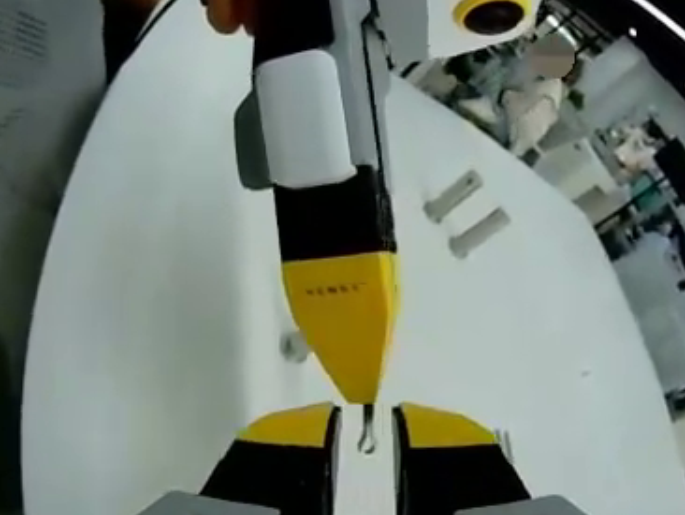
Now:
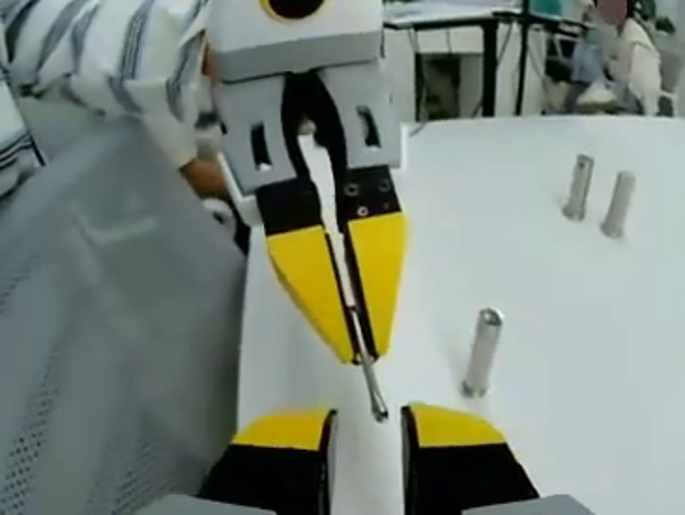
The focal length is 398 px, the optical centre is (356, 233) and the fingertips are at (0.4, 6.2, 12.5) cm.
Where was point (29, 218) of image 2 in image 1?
out of view
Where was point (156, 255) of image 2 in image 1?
[14, 33]
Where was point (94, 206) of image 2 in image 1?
out of view
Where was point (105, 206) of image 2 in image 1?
out of view
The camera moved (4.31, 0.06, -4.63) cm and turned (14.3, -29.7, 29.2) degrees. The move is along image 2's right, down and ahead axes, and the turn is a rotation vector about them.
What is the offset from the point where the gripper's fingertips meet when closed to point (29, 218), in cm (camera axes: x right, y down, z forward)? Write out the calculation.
Match in image 1: out of view, so can't triangulate
Depth ≈ 16.5 cm
Right of the camera ≈ -18.2 cm
Down from the camera ≈ -0.8 cm
Offset = (right, down, depth) - fingertips = (-18.2, -0.8, 16.5) - (0.4, 6.2, 12.5) = (-18.6, -7.0, 4.0) cm
If I closed now, would that point be between the fingertips? no
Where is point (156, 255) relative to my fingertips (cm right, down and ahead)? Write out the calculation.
Match in image 1: (14, 33)
Lens distortion: too large to triangulate
Depth ≈ 24.9 cm
Right of the camera ≈ -13.8 cm
Down from the camera ≈ 1.5 cm
Offset = (right, down, depth) - fingertips = (-13.8, 1.5, 24.9) - (0.4, 6.2, 12.5) = (-14.2, -4.7, 12.4) cm
If I closed now, would that point be between the fingertips? no
